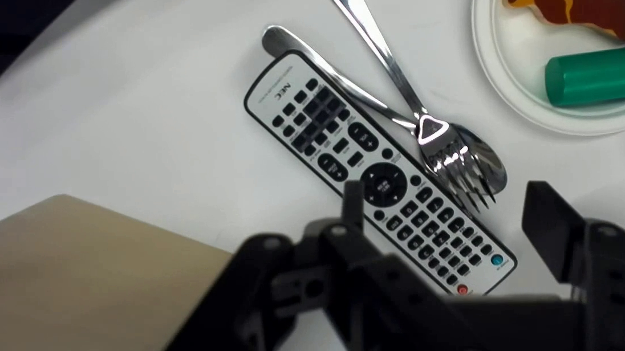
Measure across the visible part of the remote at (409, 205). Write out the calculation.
Real size ≈ 20.1 cm
Opposite edges: (263, 71), (495, 285)
Size in pixels = √((495 − 263)² + (285 − 71)²) = 316 px
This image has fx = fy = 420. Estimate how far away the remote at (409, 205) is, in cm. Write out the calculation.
Distance = focal length × real size ÷ size in pixels = 420 × 20.1 ÷ 316 = 26.7 cm
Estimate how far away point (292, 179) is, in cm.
28.2
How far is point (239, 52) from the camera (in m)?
0.261
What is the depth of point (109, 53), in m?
0.262
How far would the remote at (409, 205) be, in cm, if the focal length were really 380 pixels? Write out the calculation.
Distance = focal length × real size ÷ size in pixels = 380 × 20.1 ÷ 316 = 24.2 cm
